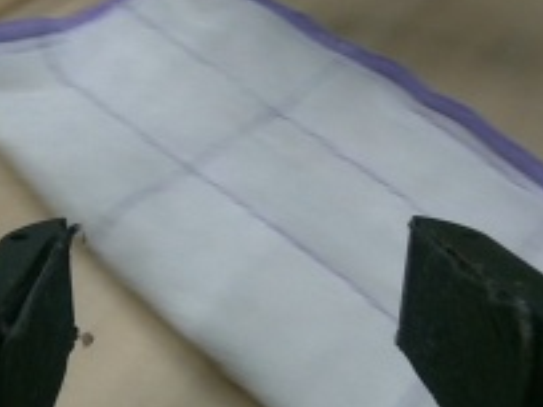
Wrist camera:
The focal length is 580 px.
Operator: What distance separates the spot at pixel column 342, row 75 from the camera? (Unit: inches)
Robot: 9.7 inches
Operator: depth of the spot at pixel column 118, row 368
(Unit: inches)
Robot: 6.1 inches
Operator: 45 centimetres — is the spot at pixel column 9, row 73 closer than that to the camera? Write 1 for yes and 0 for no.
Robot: 1
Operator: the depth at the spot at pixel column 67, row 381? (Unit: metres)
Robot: 0.149 metres
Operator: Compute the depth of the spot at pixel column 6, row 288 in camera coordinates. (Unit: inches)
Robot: 2.8 inches
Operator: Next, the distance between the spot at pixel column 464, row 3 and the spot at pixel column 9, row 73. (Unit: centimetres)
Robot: 21.5 centimetres
